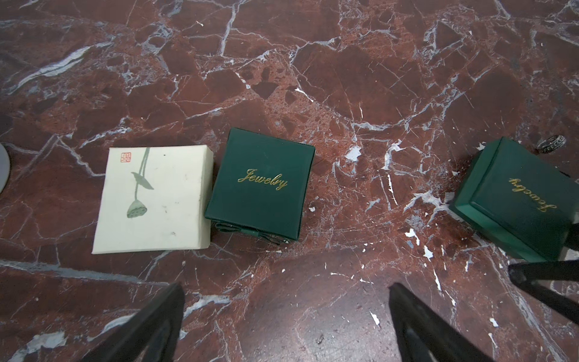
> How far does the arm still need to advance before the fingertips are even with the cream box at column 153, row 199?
8.9 cm in the pointing direction.
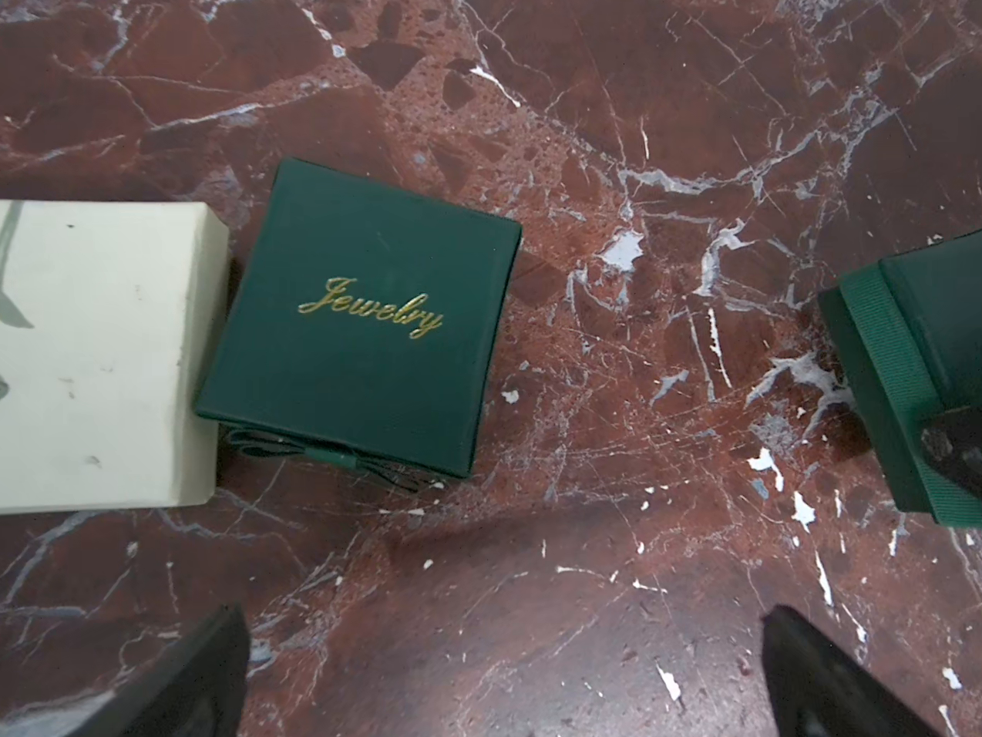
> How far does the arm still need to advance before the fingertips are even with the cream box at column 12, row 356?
6.8 cm in the pointing direction.
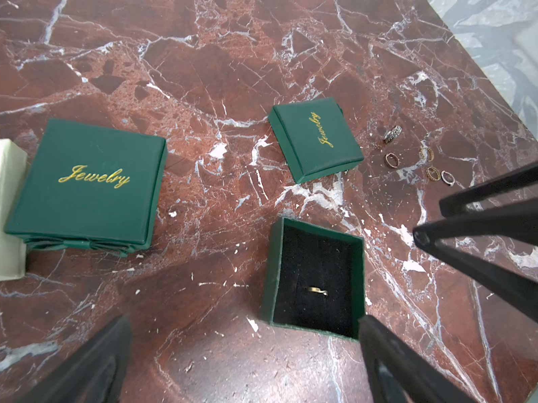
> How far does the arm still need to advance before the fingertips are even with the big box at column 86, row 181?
8.9 cm in the pointing direction.
